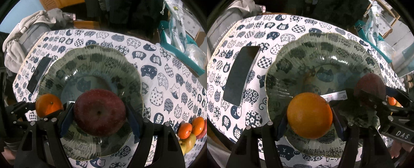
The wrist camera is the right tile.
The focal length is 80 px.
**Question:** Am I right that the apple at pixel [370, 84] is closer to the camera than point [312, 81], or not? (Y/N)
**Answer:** Y

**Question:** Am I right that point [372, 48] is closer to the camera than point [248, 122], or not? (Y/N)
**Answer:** N

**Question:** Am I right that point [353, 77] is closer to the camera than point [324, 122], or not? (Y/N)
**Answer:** N

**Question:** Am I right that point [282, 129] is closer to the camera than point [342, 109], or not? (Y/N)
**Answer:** Y

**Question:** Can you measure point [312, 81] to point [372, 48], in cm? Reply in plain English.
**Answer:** Close to 28.5 centimetres.

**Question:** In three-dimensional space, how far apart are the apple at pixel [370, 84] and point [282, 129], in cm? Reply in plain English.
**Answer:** Roughly 13.4 centimetres.

